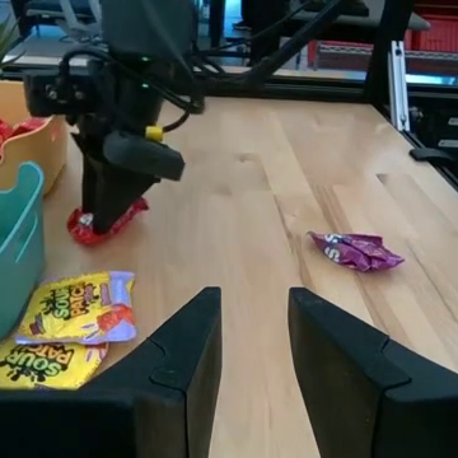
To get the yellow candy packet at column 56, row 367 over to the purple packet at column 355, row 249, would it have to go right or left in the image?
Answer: right
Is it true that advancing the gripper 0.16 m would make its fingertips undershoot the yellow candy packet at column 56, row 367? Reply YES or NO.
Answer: NO
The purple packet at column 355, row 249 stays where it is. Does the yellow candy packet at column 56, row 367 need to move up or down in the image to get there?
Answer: up
